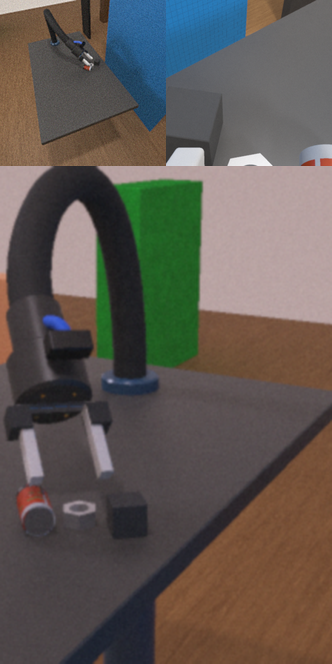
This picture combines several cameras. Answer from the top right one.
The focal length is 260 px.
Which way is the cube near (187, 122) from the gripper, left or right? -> Left.
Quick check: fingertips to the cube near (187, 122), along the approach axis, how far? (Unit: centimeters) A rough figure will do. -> 3 centimeters.
